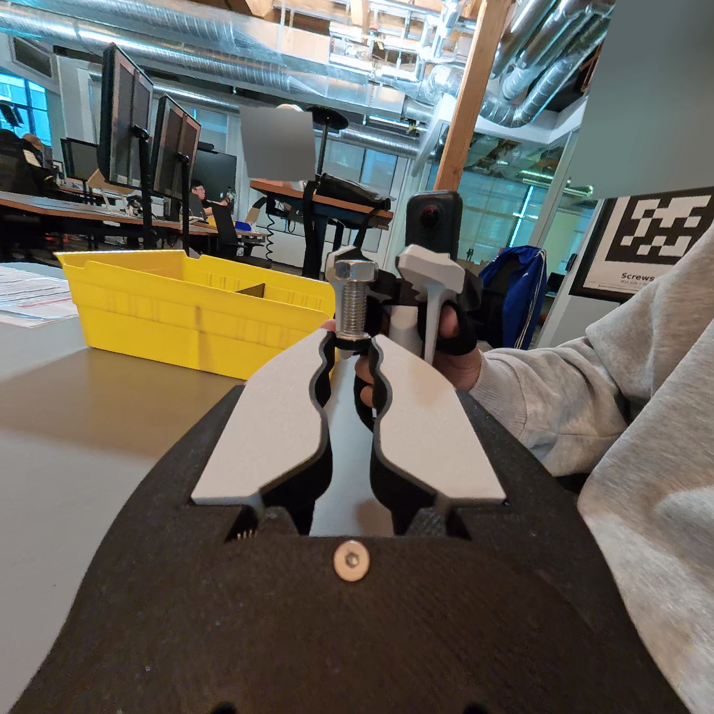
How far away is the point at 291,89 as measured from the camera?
4.292 metres

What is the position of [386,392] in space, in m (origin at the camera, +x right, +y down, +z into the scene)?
(0.009, 0.011, 0.095)

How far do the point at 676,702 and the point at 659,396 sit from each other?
259 millimetres

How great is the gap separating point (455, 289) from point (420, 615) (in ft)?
0.467

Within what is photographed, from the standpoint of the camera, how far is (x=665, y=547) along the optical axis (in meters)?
0.183

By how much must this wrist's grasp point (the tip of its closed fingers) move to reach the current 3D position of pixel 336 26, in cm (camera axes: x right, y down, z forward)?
(-22.9, -368.2, 319.8)

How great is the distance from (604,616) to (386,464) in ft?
0.139

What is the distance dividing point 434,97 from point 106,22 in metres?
4.296

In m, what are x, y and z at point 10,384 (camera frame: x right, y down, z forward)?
(-0.302, 0.024, 0.261)

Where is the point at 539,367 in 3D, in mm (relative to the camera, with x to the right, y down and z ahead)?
(189, 11, 311)

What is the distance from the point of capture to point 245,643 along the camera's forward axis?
42 mm

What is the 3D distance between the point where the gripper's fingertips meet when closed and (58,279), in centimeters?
69.2

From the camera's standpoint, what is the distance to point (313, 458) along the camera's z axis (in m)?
0.072

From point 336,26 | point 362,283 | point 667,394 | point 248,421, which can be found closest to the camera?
point 248,421

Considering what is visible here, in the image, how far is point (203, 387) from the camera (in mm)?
318

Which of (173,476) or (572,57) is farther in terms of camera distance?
(572,57)

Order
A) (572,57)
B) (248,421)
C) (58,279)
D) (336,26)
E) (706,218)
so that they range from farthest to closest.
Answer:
1. (336,26)
2. (572,57)
3. (706,218)
4. (58,279)
5. (248,421)

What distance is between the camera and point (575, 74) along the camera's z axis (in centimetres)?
295.5

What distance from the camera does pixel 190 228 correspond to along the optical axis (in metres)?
2.928

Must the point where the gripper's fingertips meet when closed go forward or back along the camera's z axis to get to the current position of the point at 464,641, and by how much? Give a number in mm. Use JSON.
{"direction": "back", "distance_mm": 103}

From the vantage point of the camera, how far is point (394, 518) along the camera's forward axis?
21.0 cm

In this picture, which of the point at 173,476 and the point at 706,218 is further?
the point at 706,218

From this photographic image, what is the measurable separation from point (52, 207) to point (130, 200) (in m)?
0.766

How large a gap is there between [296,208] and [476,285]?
1.675 meters

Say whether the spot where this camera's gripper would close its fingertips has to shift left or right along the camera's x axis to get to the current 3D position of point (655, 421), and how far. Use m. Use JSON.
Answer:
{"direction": "right", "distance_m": 0.220}

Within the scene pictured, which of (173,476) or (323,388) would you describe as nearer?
(173,476)

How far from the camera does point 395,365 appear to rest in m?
0.104
